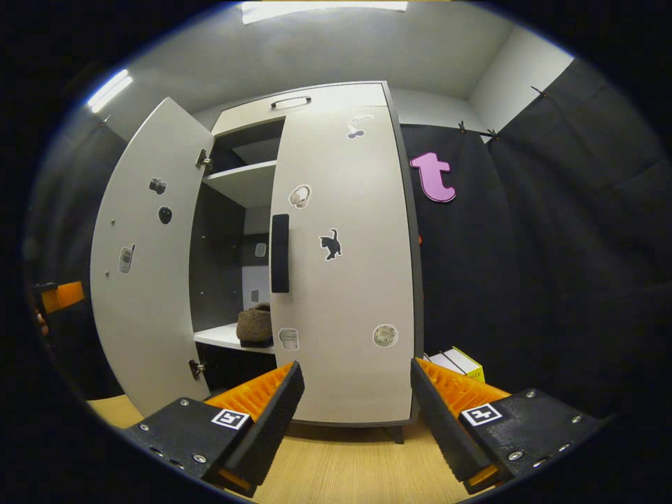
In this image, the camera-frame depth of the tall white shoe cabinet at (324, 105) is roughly 47 centimetres.
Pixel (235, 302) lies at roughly 67 centimetres from the camera.
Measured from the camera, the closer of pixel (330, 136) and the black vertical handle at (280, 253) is the black vertical handle at (280, 253).
